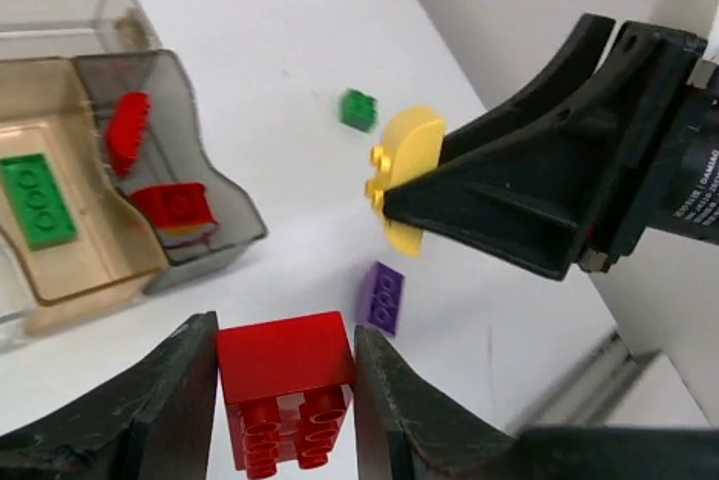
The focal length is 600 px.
**Question:** Compared with the purple brick at (379,302), is the red lego brick at (287,370) farther from the camera or closer to it?
**Answer:** closer

**Question:** Seen from the wrist camera, is moving the purple brick at (379,302) toward the green lego at (36,198) a move to the right or to the left?
**Answer:** left

**Question:** Which way must the red lego brick at (287,370) move to reach the green lego at (36,198), left or right?
**Answer:** left

